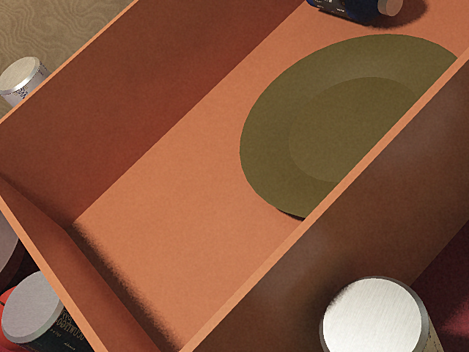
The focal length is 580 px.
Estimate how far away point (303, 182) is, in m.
0.612
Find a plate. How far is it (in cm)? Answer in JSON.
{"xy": [333, 114], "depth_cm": 65.7}
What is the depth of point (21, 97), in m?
0.807
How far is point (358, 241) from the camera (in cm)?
42.2
